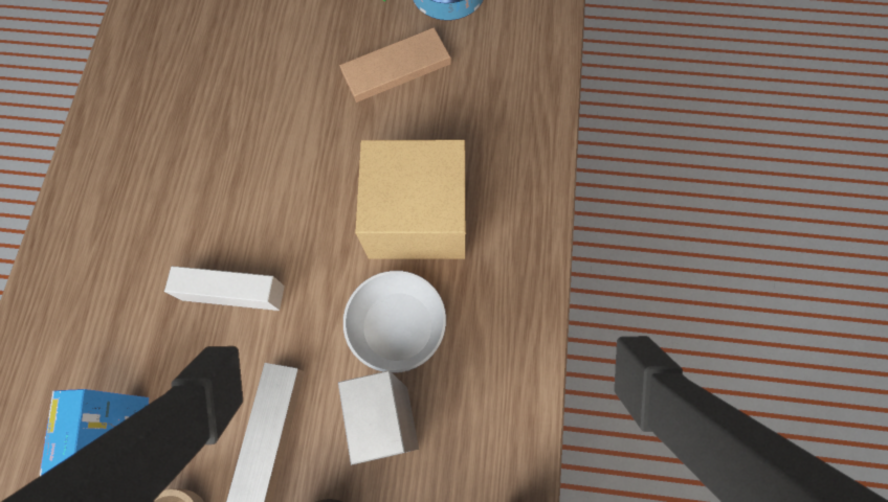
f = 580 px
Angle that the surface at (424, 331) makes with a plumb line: 89 degrees
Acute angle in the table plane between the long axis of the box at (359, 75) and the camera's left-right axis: 25 degrees
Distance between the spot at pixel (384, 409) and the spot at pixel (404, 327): 153 mm
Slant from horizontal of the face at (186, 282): 0 degrees
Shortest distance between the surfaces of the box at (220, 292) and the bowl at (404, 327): 69 mm
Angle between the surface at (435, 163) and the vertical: 90 degrees
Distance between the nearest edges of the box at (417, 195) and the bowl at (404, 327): 22 mm
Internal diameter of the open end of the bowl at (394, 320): 86 mm
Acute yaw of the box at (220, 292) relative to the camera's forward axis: 79 degrees
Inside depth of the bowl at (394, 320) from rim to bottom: 28 mm
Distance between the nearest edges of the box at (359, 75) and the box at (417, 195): 89 mm
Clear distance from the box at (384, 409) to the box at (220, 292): 118 mm
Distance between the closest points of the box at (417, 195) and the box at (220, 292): 84 mm
